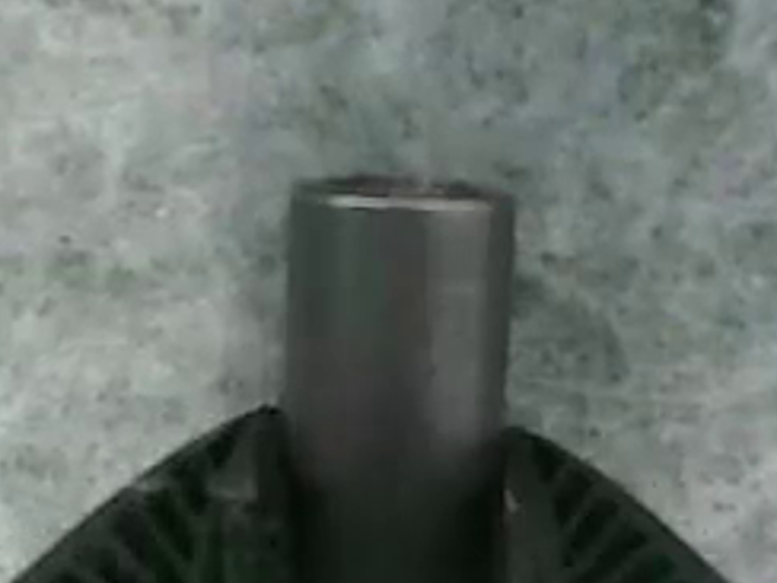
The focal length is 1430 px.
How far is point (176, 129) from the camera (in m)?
0.13
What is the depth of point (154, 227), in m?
0.13
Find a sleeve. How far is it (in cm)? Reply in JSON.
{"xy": [393, 294], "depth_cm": 11.4}
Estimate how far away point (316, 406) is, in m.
0.12
